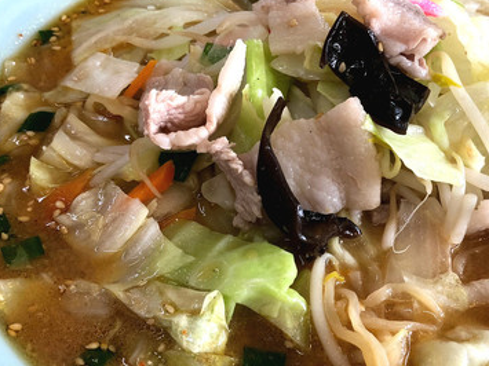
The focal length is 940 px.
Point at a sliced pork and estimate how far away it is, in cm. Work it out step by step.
Pixel: (331, 160)
Edge pixels: (303, 120), (362, 209)
Span in the image = √((362 - 303)² + (209 - 120)²) = 107 px
Physical span ≈ 2.9 cm
Distance from the camera = focal length · physical span / span in the image = 940 · 2.9 / 107 = 25.5 cm
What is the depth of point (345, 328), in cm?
24.5
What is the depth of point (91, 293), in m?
0.248
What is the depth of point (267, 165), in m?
0.247
